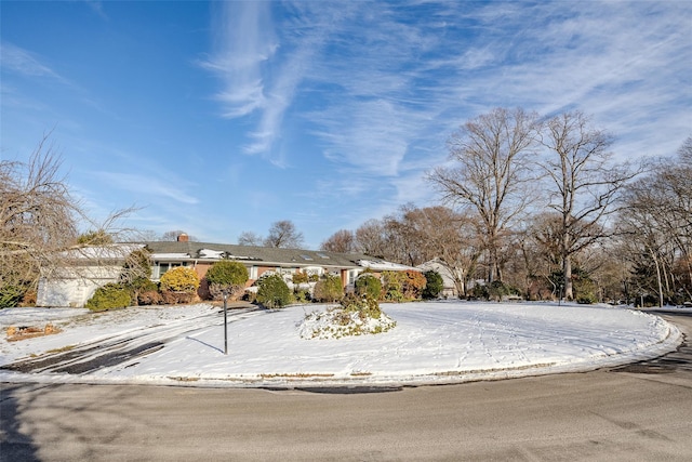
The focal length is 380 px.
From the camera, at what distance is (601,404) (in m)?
5.40

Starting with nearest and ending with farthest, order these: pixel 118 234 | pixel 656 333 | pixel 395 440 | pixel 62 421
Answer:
pixel 395 440 → pixel 62 421 → pixel 656 333 → pixel 118 234

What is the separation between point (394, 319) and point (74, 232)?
1090 cm

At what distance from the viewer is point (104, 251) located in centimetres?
1292

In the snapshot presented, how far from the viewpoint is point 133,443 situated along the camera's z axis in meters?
4.54

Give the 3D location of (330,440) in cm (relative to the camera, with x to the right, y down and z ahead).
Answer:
(-19, 249, 448)

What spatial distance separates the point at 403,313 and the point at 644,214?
103ft

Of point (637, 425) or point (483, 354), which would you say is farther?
point (483, 354)

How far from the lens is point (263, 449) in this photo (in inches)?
169

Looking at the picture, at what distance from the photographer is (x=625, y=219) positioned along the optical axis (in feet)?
121

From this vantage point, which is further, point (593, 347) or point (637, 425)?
point (593, 347)

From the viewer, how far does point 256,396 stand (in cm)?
647

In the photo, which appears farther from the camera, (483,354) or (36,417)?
(483,354)

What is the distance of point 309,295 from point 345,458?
20.0 meters

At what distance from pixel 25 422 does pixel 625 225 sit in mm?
45139

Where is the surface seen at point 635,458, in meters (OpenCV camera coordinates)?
(2.88, 2.26, 3.76)

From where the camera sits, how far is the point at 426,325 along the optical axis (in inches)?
499

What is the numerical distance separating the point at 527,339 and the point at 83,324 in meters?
16.4

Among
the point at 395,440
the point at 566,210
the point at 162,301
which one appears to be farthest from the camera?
the point at 566,210

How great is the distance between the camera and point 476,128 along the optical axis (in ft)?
117

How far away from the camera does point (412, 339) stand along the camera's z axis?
1045cm

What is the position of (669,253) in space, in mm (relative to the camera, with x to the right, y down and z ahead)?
(31555, 2213, 36812)

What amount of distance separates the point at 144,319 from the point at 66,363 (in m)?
6.46
